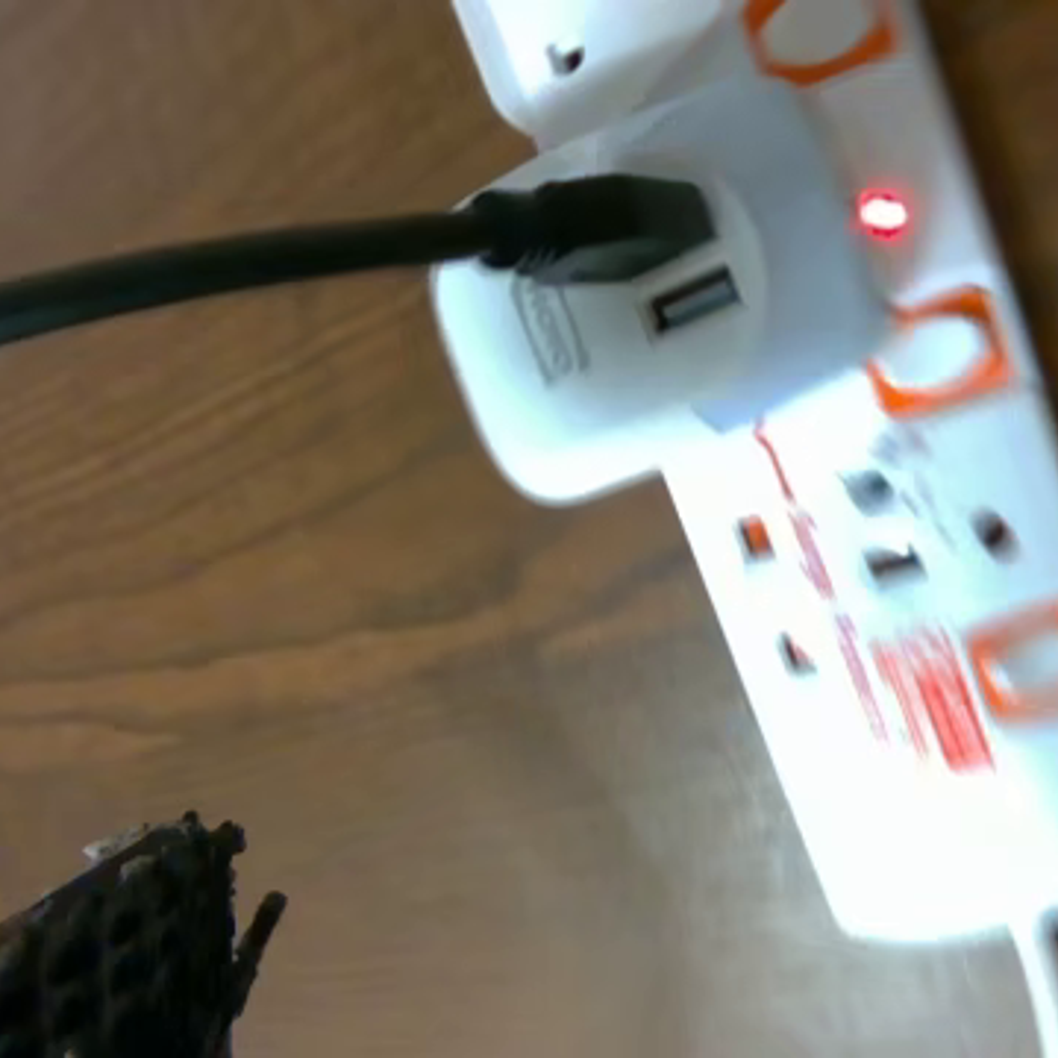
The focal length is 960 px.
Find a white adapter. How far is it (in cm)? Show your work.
Position in the image: (615, 368)
Endpoints: (461, 375), (847, 203)
Span in the image = sqrt((847 - 461)^2 + (375 - 203)^2) = 423 px
True span ≈ 6.4 cm
Distance from the camera = focal length * true span / span in the image = 960 * 6.4 / 423 = 14.5 cm
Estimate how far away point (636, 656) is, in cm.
21.8
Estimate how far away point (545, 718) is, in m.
0.233
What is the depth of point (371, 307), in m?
0.223
